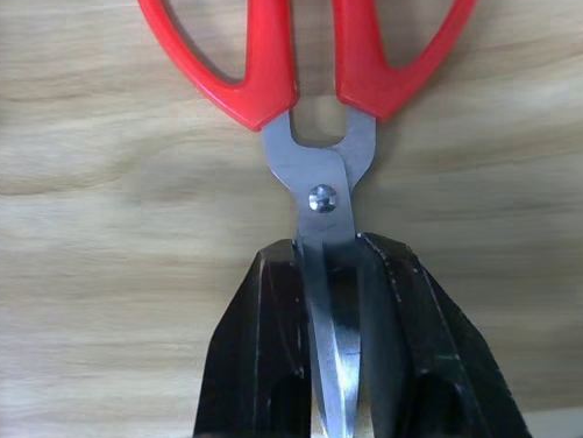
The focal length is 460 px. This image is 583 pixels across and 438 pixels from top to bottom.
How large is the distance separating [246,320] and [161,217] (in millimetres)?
50

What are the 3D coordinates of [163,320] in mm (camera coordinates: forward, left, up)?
(112, 31, -25)

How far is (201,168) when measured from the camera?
4.47 inches

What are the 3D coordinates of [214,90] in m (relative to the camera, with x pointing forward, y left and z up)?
(0.108, 0.018, 0.030)

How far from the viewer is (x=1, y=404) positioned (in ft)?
0.373

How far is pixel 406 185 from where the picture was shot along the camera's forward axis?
0.366 ft

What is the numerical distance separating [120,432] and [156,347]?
0.076 feet

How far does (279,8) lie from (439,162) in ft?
0.175

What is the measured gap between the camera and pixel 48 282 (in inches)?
4.48

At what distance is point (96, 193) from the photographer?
11.4 cm

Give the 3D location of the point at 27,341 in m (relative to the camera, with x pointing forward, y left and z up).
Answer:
(0.114, 0.066, -0.031)

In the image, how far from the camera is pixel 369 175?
11.1 cm

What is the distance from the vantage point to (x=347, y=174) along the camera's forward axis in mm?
104

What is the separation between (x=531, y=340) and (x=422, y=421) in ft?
0.179

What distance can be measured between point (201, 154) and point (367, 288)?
0.172 feet

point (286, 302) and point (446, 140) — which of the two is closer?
point (286, 302)

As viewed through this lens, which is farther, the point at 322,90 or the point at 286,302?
the point at 322,90

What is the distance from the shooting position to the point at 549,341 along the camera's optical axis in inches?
4.26

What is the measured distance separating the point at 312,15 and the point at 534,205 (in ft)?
0.236

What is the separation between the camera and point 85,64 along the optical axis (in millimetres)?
115
